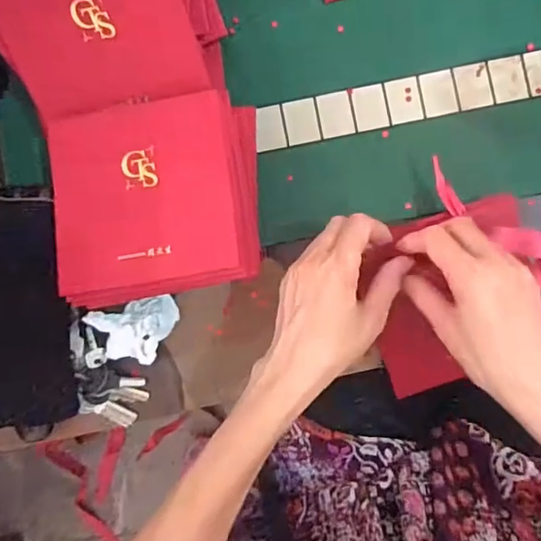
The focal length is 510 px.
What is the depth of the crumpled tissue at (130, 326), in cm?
44.6
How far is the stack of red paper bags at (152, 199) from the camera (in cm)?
42.2
